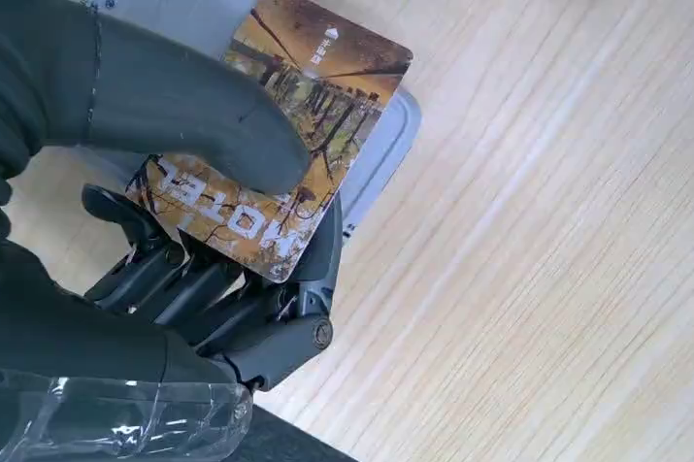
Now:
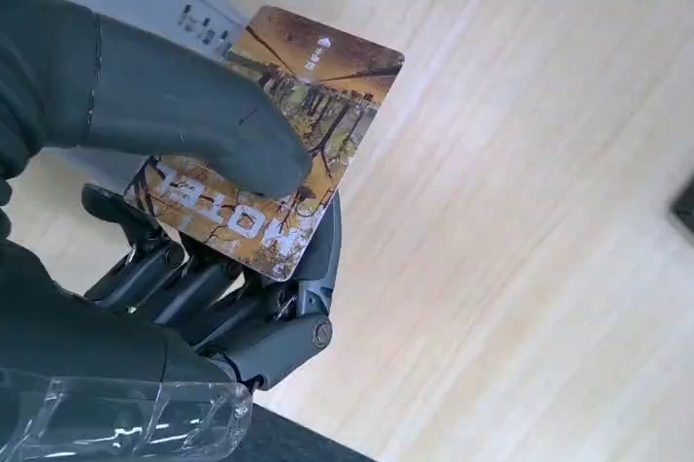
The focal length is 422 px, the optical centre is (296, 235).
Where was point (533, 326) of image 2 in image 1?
[689, 396]
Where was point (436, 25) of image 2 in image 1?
[585, 48]
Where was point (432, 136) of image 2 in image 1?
[574, 172]
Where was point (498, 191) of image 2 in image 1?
[650, 236]
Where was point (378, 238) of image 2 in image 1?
[506, 287]
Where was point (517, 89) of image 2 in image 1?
[681, 118]
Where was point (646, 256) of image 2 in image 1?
out of view
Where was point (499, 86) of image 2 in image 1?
[658, 115]
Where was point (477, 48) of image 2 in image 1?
[633, 71]
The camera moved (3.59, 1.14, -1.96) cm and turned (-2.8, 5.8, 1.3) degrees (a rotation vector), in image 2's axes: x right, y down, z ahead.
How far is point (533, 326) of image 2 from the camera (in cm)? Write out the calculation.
Match in image 1: (689, 396)
Lens distortion: small
Without the rotation = (689, 396) rotated by (2.8, -5.8, -1.3) degrees = (614, 353)
Disparity in x = 614 − 533 = 81 px
Pixels from centre = 614 − 296 = 318 px
Depth = (focal length × move right − pixels from centre × move ahead) ÷ disparity = (422 × 3.59 − 318 × (-1.96)) ÷ 81 = (1514.98 − (-623.28)) ÷ 81 = 2138.26 ÷ 81 = 26.4 cm
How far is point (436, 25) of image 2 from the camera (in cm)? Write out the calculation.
Match in image 1: (585, 48)
Lens distortion: small
Without the rotation = (585, 48) rotated by (2.8, -5.8, -1.3) degrees = (527, 29)
Disparity in x = 527 − 436 = 91 px
Pixels from centre = 527 − 296 = 231 px
Depth = (focal length × move right − pixels from centre × move ahead) ÷ disparity = (422 × 3.59 − 231 × (-1.96)) ÷ 91 = (1514.98 − (-452.76)) ÷ 91 = 1967.74 ÷ 91 = 21.6 cm
